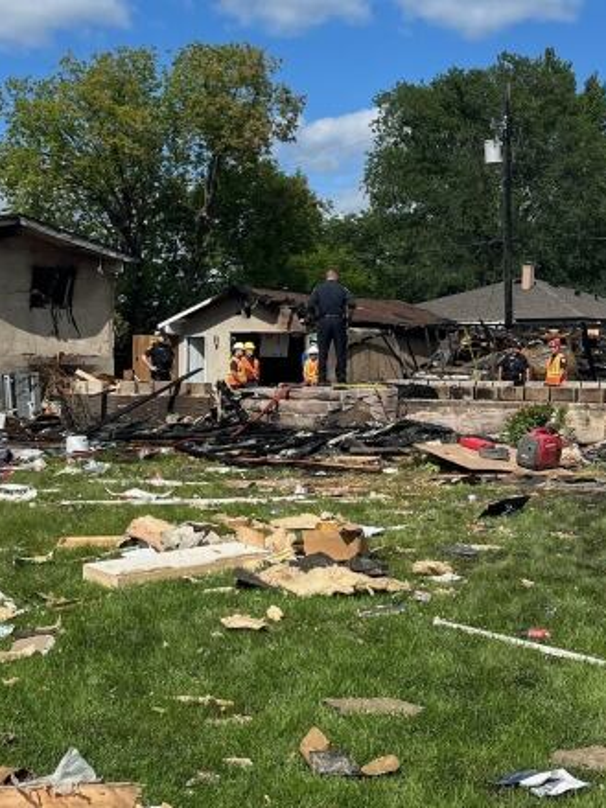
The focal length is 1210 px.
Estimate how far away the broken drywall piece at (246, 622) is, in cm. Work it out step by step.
Opposite edges: (219, 622), (268, 623)
Real size ≈ 26.0 cm
Size in pixels = sqrt((268 - 219)^2 + (623 - 622)^2) = 49 px
Depth = focal length * real size / size in pixels = 1210 * 26.0 / 49 = 642.0 cm
